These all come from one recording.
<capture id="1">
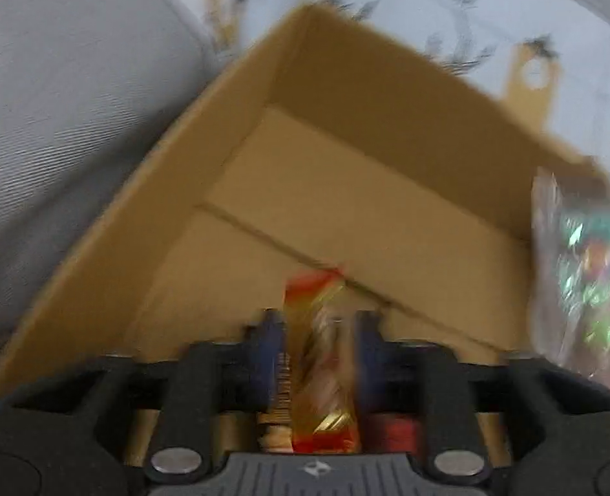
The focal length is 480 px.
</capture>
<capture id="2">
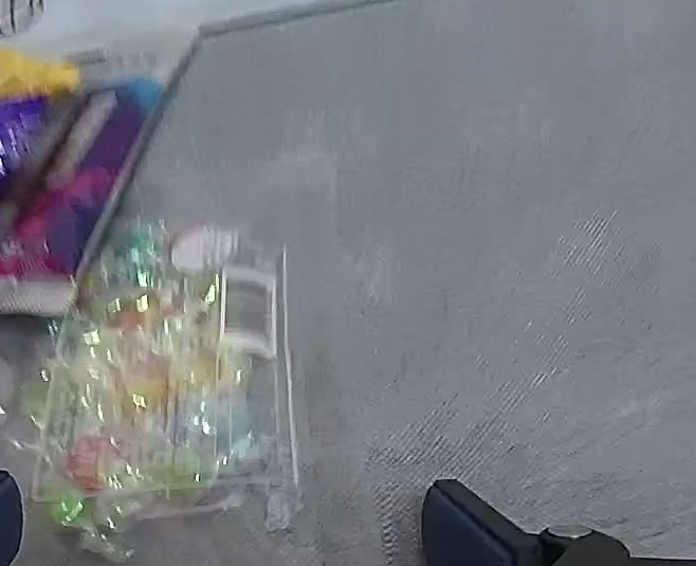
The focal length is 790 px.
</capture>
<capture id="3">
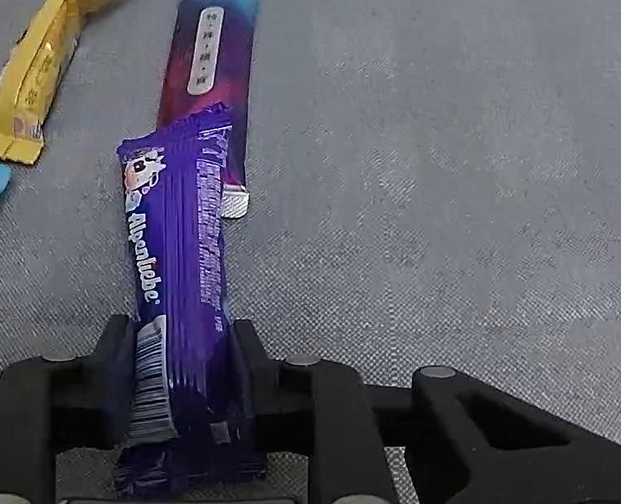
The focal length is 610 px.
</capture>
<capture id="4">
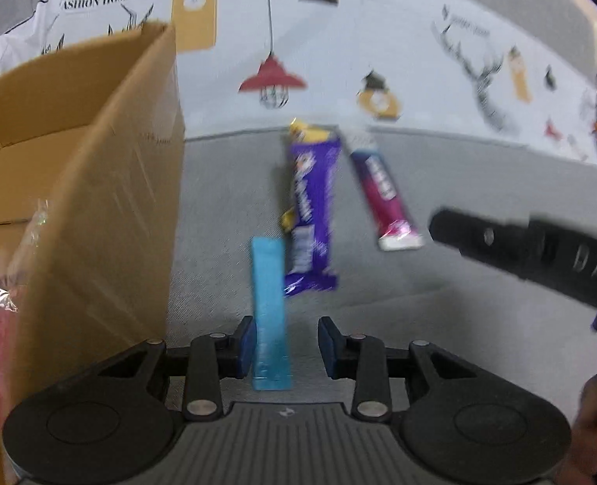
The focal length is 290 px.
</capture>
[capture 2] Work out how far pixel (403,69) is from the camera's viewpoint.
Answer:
~0.278 meters
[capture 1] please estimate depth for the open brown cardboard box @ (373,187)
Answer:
~0.374 meters
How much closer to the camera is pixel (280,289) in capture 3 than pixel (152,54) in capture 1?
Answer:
0.067 meters
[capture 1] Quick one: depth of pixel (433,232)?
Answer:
~0.372 meters
